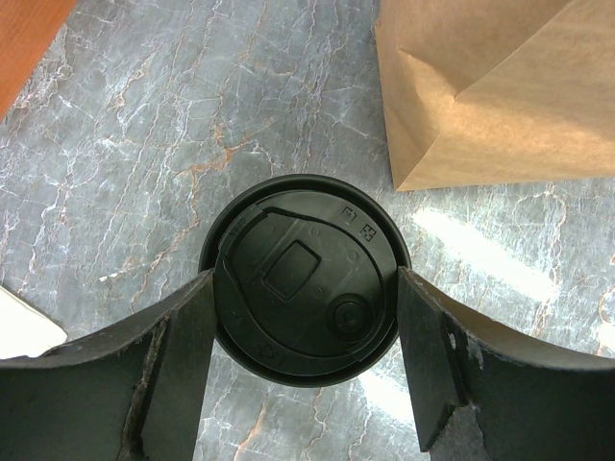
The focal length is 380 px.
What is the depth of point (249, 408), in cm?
24.6
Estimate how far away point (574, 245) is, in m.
0.250
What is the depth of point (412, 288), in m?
0.121
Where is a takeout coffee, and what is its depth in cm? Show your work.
Location: (303, 279)
Edge pixels: (283, 383), (320, 176)
Apparent size = sqrt((320 - 283)^2 + (383 - 176)^2) = 210 px
Actual size: about 8.4 cm
Depth = focal length * actual size / apparent size = 380 * 8.4 / 210 = 15.2 cm
